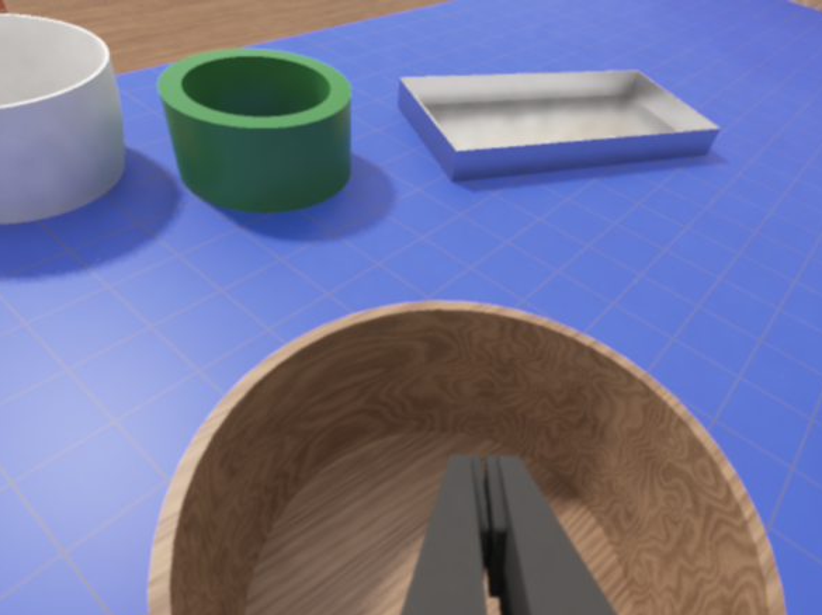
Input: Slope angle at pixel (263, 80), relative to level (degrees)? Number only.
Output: 90
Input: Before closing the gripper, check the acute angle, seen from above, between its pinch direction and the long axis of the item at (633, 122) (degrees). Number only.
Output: 22
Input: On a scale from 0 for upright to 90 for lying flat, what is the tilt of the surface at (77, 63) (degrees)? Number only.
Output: 5
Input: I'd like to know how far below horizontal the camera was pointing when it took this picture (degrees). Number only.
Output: 44
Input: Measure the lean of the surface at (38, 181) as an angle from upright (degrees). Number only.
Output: 10
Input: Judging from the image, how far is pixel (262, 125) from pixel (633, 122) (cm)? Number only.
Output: 30.1
